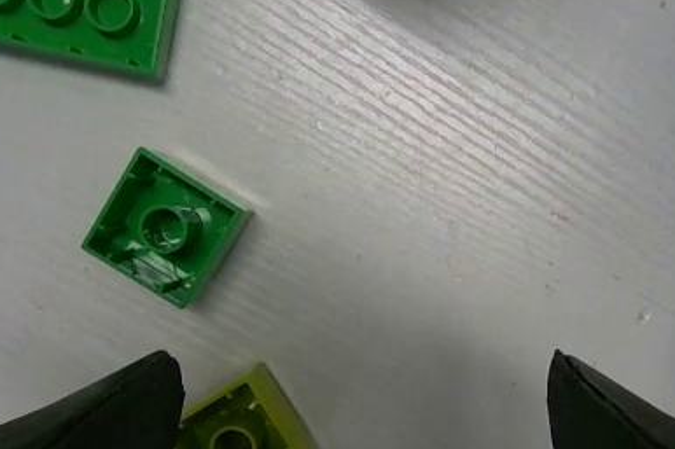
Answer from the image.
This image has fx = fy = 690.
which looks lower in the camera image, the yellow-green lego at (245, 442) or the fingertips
the yellow-green lego at (245, 442)
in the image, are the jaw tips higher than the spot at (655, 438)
yes
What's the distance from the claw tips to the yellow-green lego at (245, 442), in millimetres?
63
